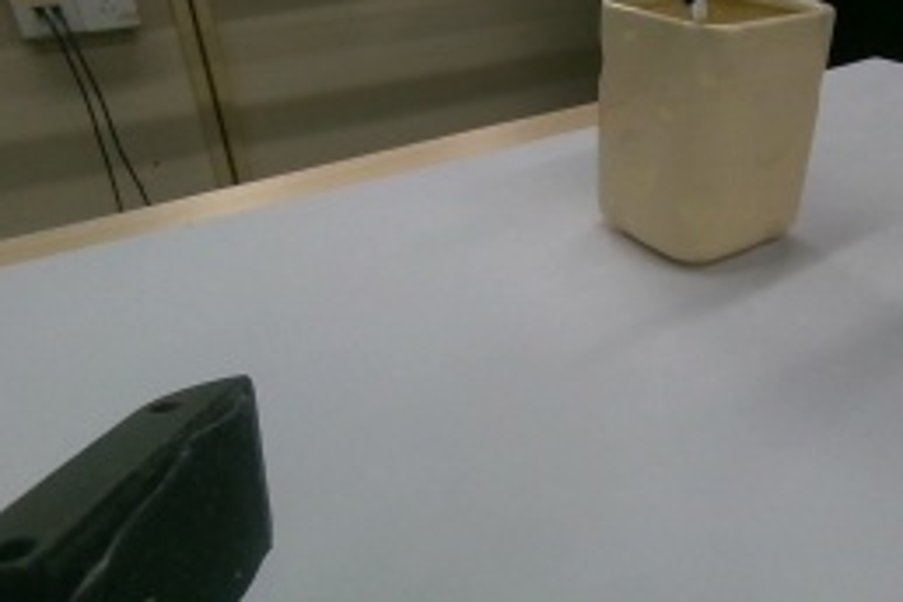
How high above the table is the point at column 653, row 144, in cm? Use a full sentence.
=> Relative to the table, the height of the point at column 653, row 144 is 5.7 centimetres.
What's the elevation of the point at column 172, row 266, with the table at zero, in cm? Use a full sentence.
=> The point at column 172, row 266 is 0.0 centimetres above the table.
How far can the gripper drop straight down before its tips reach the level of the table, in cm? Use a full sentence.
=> To bring its tips level with the table, the hand must descend 10.0 centimetres.
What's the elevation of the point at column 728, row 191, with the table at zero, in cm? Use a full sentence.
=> Relative to the table, the height of the point at column 728, row 191 is 4.0 centimetres.
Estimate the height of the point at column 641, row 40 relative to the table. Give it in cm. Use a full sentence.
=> Relative to the table, the height of the point at column 641, row 40 is 9.9 centimetres.
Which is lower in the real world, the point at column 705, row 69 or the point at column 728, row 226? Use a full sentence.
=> Of the point at column 705, row 69 and the point at column 728, row 226, the point at column 728, row 226 is lower.
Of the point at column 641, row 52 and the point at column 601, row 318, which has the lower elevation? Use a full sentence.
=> The one that's lower is the point at column 601, row 318.
